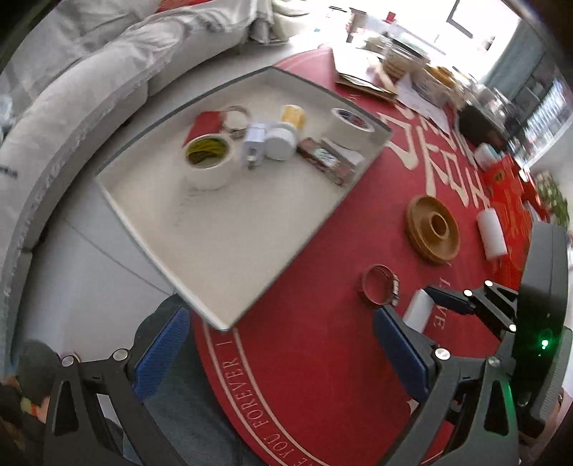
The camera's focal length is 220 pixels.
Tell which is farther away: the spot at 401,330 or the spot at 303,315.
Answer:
the spot at 303,315
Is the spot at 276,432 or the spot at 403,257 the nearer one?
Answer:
the spot at 276,432
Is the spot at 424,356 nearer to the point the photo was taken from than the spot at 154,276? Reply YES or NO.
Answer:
YES
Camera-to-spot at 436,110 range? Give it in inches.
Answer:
14 inches
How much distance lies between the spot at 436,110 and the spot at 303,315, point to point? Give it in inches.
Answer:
22 inches
